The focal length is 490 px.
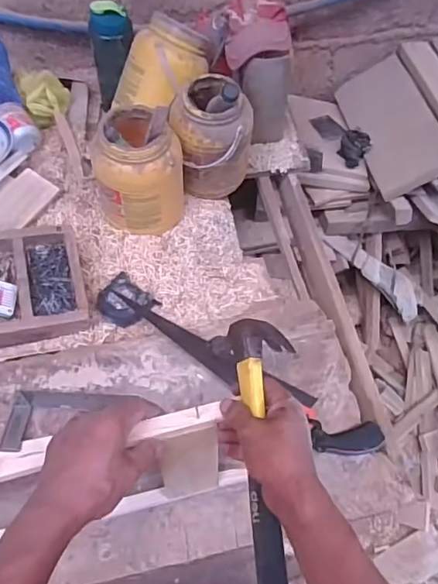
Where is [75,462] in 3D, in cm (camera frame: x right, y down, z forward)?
(-12.6, 15.0, 43.4)

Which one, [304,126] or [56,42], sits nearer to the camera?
[56,42]

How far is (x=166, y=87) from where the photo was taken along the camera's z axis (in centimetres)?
95.3

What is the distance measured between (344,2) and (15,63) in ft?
2.803

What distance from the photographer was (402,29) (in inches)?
53.59

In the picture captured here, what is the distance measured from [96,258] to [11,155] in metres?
0.271

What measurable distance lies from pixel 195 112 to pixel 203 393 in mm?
489

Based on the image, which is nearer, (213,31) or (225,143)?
(225,143)

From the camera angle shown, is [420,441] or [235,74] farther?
[420,441]

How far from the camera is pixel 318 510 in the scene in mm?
400

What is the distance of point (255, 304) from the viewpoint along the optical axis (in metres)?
0.914

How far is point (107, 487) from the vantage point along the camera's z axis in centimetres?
43.4

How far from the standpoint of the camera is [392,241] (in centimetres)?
148.7

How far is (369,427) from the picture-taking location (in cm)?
75.2

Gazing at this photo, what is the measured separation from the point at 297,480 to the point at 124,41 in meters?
0.916

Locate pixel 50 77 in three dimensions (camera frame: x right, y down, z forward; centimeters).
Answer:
(-36.2, -46.0, 106.6)

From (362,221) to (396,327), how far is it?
0.405 metres

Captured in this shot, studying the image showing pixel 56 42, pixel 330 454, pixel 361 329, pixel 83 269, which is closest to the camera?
pixel 330 454

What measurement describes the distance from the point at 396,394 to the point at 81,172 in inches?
39.99

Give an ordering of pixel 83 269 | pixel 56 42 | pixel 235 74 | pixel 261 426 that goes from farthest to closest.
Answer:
pixel 56 42 > pixel 235 74 > pixel 83 269 > pixel 261 426

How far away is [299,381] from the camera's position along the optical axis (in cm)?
80.7

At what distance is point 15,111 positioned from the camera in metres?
1.016

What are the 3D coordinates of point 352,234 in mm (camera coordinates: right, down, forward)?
(382, -165, 1398)
